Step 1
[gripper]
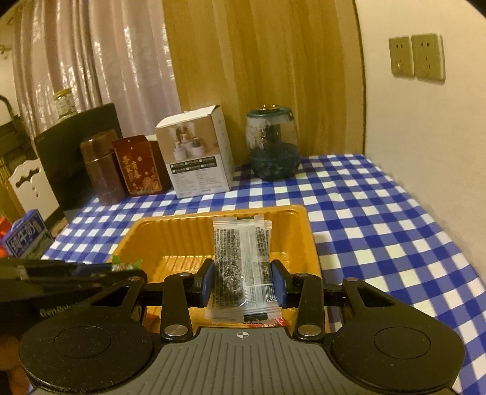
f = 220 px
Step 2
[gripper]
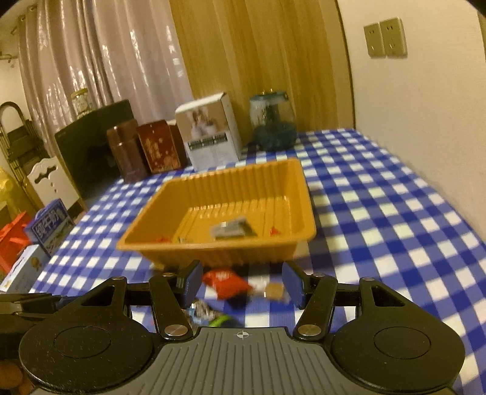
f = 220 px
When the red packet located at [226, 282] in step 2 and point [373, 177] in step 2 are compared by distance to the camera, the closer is the red packet located at [226, 282] in step 2.
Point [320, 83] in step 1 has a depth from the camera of 502 mm.
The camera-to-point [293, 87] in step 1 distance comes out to 512 mm.
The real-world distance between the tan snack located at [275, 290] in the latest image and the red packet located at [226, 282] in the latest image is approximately 56 mm.
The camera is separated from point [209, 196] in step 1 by 510 mm.
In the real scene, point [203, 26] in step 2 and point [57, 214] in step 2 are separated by 949 mm, point to point.
